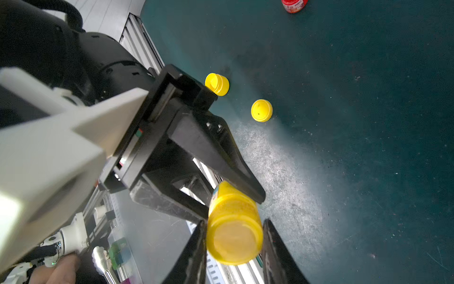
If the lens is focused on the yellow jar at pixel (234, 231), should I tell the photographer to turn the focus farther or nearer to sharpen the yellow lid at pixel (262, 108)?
farther

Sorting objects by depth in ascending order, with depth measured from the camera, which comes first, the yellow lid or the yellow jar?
the yellow jar

